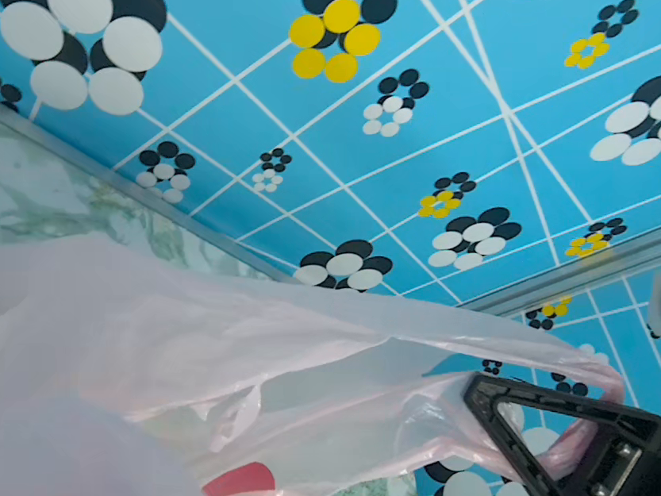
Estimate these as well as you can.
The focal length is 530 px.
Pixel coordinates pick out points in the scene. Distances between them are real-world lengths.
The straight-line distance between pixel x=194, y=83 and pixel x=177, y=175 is 12.9 centimetres.
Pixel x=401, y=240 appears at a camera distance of 80.2 centimetres.
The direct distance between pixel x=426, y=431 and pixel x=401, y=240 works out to 53.6 centimetres.
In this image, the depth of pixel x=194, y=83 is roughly 54.1 centimetres.
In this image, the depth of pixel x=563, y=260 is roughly 89.7 centimetres.
